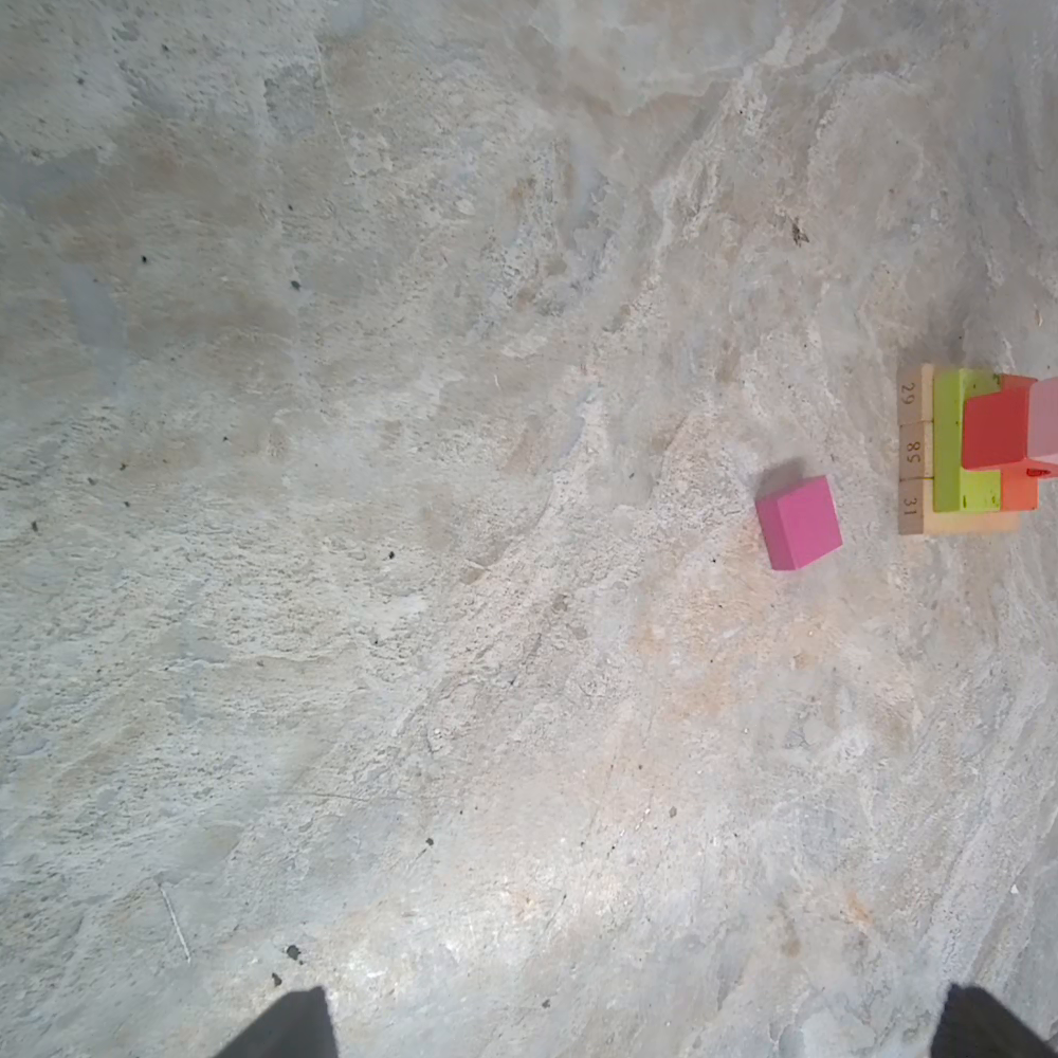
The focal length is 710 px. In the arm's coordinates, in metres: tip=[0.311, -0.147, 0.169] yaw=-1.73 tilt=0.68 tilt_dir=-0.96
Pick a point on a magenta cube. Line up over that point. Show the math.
Magenta cube: at (801, 522)
Going straight down, the gripper lands at: (380, 779)
Error right in the image: about 0.165 m
Error up in the image: about 0.086 m
Image right, in the arm's axes = (cos(yaw), sin(yaw)) = (cos(-1.73), sin(-1.73)) = (-0.159, -0.987)
Image up, in the arm's axes = (-sin(yaw), cos(yaw)) = (0.987, -0.159)
Move = error right * image right + error up * image up = 0.165 * (-0.159, -0.987) + 0.086 * (0.987, -0.159) = (0.059, -0.177) m
Target = tip + move = (0.311, -0.147) + (0.059, -0.177) = (0.370, -0.324) m
Length of the move = sqrt(0.059^2 + (-0.177)^2) = 0.187 m
Lined up already (within 0.02 m)? 0.187 >= 0.02, so no
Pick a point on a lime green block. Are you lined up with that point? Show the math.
Lime green block: at (963, 491)
Going straight down, the gripper lands at: (380, 779)
Error right in the image: about 0.251 m
Error up in the image: about 0.103 m
Image right, in the arm's axes = (cos(yaw), sin(yaw)) = (cos(-1.73), sin(-1.73)) = (-0.159, -0.987)
Image up, in the arm's axes = (-sin(yaw), cos(yaw)) = (0.987, -0.159)
Move = error right * image right + error up * image up = 0.251 * (-0.159, -0.987) + 0.103 * (0.987, -0.159) = (0.062, -0.264) m
Target = tip + move = (0.311, -0.147) + (0.062, -0.264) = (0.373, -0.411) m
Length of the move = sqrt(0.062^2 + (-0.264)^2) = 0.271 m
Lined up (within 0.02 m)? 0.271 >= 0.02, so no
